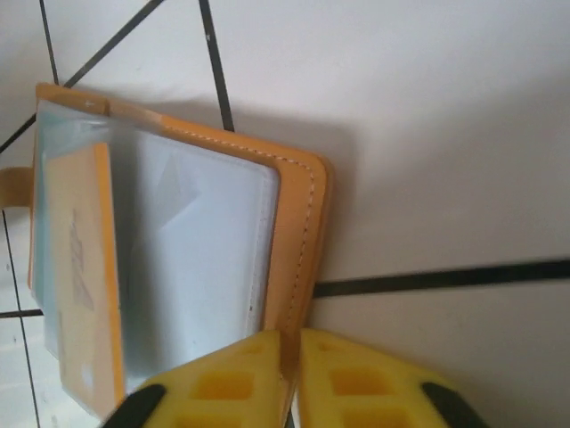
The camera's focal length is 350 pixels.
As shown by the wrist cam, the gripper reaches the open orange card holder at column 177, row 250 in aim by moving up.
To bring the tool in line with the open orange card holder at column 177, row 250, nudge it left.
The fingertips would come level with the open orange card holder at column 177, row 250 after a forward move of 0.8 in.
